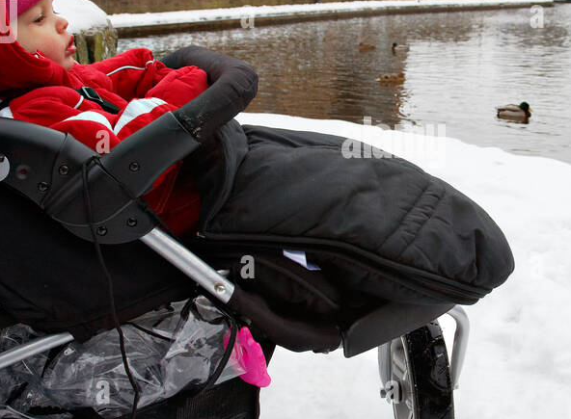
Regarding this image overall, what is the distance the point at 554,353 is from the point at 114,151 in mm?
2191

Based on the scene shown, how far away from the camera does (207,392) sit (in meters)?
1.94

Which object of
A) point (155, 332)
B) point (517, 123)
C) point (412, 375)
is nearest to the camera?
point (155, 332)

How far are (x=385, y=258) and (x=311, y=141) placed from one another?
0.55 meters

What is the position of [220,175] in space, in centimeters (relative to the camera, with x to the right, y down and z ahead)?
(-13, -7, 179)

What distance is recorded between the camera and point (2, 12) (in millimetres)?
1712

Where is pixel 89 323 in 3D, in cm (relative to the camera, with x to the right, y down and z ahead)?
(-40, 23, 179)

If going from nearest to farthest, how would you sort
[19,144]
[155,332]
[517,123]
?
1. [19,144]
2. [155,332]
3. [517,123]

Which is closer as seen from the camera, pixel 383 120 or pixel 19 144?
pixel 19 144

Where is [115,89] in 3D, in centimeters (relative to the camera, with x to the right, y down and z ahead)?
(-44, -32, 227)

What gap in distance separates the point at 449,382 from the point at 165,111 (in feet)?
3.55

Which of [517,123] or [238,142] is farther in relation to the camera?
[517,123]

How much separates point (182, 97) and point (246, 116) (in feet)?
19.7

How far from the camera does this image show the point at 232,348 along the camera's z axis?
189cm

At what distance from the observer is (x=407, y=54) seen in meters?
17.3

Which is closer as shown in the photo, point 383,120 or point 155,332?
point 155,332

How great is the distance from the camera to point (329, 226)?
1.71 metres

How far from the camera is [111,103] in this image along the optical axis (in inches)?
81.1

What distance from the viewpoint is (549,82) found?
44.6 ft

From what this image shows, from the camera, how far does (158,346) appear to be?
2014 millimetres

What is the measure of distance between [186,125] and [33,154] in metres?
0.29

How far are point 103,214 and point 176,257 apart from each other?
0.18 meters

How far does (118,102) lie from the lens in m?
2.08
